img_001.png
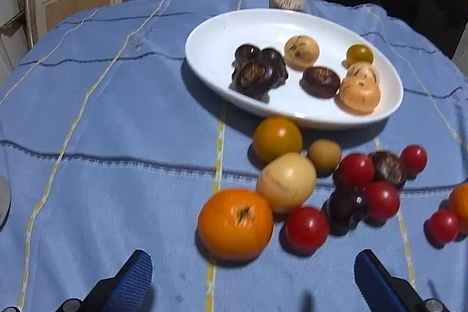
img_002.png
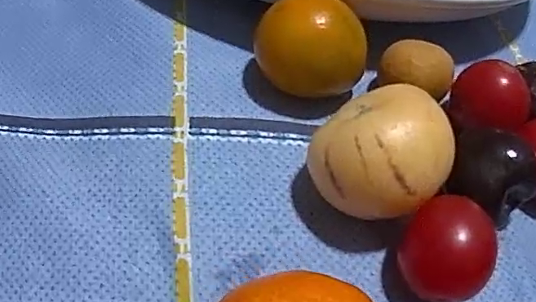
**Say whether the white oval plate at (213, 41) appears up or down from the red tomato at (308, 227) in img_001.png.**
up

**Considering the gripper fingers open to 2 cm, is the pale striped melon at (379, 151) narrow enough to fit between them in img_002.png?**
no

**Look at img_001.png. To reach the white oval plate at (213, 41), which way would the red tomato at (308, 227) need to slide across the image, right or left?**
left

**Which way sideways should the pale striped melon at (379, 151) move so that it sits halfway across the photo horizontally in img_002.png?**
left

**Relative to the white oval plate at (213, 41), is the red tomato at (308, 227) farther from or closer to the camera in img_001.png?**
closer

